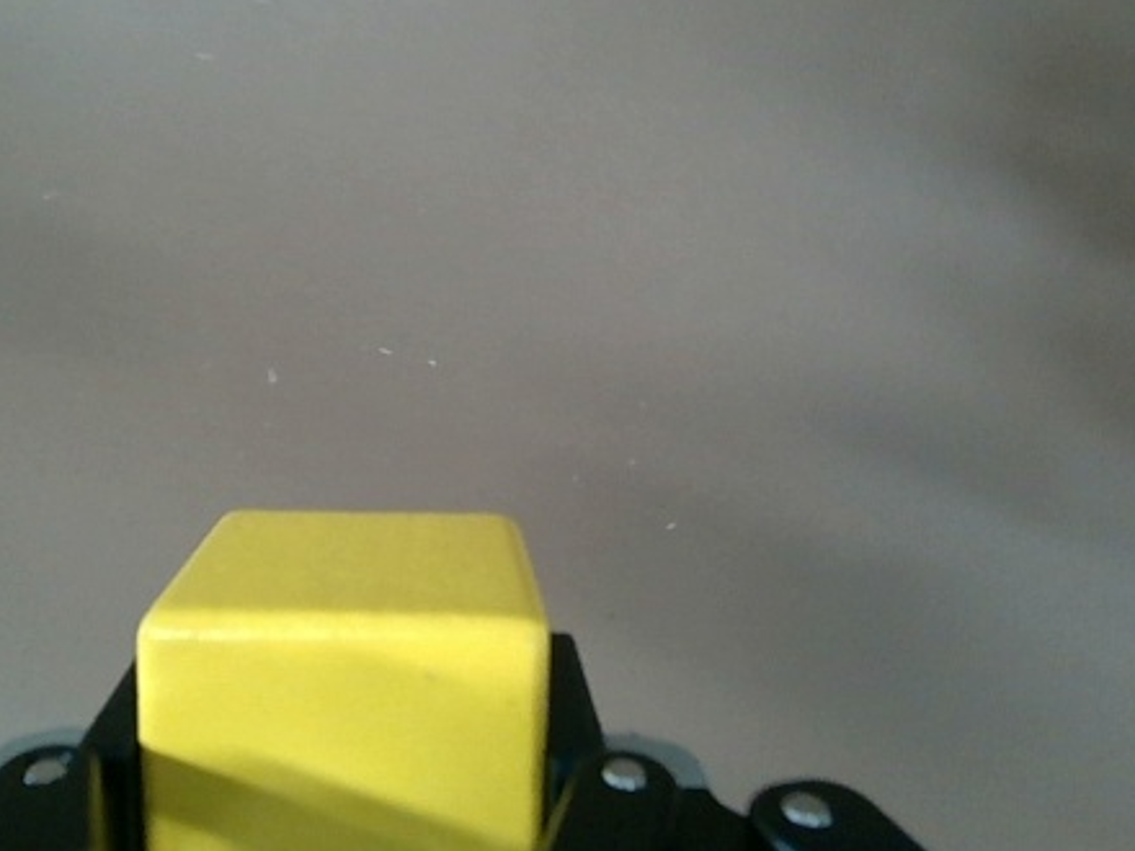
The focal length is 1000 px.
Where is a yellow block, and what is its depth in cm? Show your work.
Location: (344, 666)
Endpoints: (140, 725), (542, 725)
Apparent size = 542 - 140 = 402 px
Actual size ≈ 4.8 cm
Distance = focal length · actual size / apparent size = 1000 · 4.8 / 402 = 11.9 cm
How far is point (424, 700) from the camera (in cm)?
11.7
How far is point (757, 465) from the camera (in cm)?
44.6
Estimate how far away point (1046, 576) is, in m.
0.443
